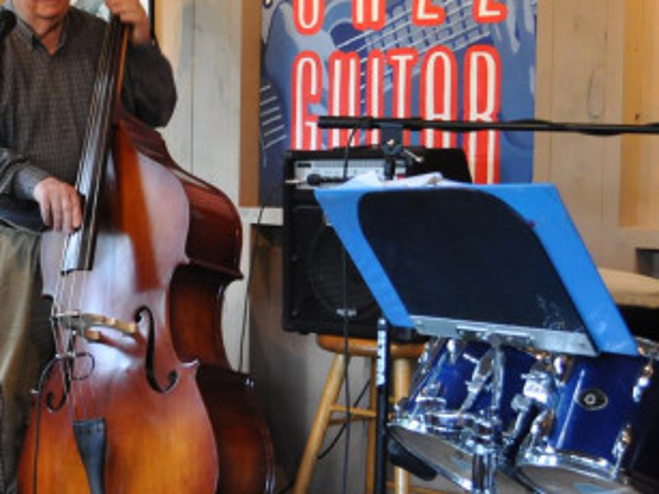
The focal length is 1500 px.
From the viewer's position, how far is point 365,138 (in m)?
4.16

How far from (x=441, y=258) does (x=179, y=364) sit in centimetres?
98

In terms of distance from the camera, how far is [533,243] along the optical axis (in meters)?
2.24

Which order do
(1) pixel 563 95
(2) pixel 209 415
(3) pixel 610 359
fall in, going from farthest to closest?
(1) pixel 563 95 > (2) pixel 209 415 > (3) pixel 610 359

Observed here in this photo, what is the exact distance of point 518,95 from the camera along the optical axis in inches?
154

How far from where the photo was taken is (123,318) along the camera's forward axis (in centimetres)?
330

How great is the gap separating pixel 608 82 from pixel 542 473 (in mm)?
1528

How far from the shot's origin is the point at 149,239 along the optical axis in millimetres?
3291

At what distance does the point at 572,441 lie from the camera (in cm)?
235

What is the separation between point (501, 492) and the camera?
2.66m

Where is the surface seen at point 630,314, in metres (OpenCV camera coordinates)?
(0.51, 0.12, 2.66)

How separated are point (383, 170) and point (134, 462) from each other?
2.99ft

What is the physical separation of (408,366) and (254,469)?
629 millimetres

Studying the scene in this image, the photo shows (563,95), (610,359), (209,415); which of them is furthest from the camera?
(563,95)

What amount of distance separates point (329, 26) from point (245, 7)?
0.87ft

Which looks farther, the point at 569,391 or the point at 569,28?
the point at 569,28

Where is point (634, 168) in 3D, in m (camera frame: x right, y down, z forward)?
(0.73, -0.19, 3.74)

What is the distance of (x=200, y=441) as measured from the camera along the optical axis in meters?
3.20

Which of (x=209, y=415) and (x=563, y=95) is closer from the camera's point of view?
(x=209, y=415)

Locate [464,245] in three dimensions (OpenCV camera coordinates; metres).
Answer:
(0.20, 0.00, 2.34)

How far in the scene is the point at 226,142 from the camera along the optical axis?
4.37m

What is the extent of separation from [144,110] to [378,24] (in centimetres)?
72
